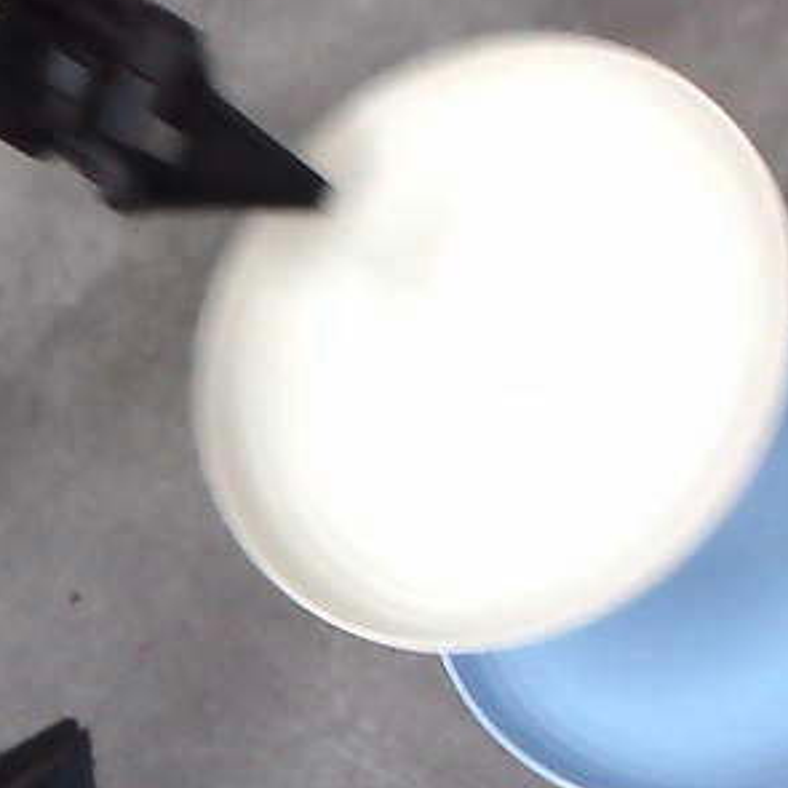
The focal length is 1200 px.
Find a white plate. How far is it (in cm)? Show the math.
Position in the image: (492, 377)
Endpoints: (300, 599), (700, 95)
Apparent size = sqrt((700 - 300)**2 + (599 - 95)**2) = 643 px
True size ~ 19.7 cm
Distance = focal length * true size / apparent size = 1200 * 19.7 / 643 = 36.8 cm
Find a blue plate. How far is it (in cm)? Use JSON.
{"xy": [722, 698], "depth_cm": 42.5}
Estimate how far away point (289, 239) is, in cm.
41.3
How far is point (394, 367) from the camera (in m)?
0.398
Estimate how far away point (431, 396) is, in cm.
39.3
